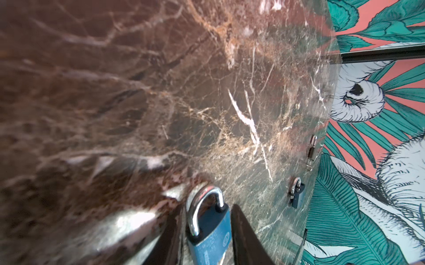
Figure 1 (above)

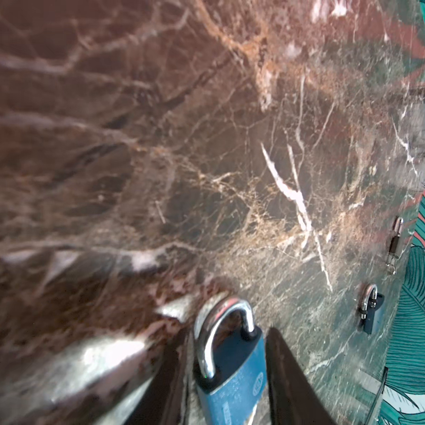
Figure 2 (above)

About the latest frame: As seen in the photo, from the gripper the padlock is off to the right.
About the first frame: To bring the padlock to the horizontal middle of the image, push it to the left.
